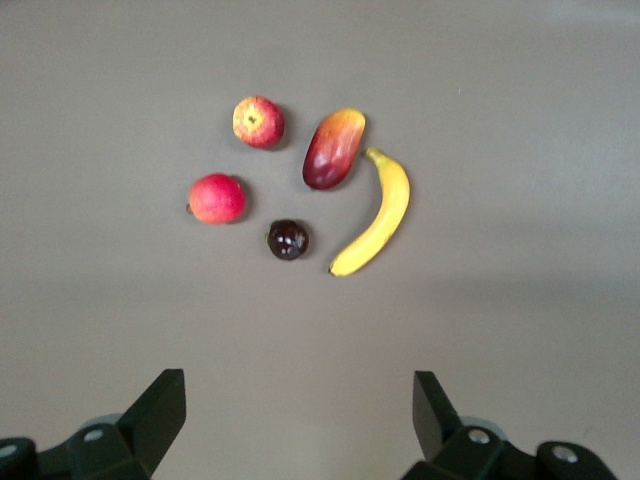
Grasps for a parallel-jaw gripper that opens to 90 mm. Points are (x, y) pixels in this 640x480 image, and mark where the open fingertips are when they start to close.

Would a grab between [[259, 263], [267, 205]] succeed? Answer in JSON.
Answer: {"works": false, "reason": "slips"}

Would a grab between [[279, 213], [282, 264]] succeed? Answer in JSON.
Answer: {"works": true}

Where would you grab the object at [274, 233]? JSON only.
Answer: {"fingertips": [[277, 213], [301, 263]]}

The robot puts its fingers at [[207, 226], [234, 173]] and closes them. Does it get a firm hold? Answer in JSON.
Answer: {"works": true}

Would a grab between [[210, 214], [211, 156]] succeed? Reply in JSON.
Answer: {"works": false, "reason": "finger_hits_object"}

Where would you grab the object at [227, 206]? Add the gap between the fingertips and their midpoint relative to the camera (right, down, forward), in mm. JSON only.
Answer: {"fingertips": [[217, 168], [220, 229]], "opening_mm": 90, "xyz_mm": [-153, -66, 568]}

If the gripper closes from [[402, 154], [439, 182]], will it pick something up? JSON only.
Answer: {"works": false, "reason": "misses"}

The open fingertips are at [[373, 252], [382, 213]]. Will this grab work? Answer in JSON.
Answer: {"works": false, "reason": "too_narrow"}

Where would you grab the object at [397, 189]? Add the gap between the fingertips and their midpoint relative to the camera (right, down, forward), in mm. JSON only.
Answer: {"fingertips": [[366, 216], [404, 228]], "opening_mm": 58, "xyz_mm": [90, -32, 563]}

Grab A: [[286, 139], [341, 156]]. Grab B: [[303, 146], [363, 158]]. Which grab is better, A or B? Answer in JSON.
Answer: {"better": "B", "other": "finger_hits_object"}

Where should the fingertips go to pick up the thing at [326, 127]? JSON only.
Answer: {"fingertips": [[306, 141], [361, 161]]}

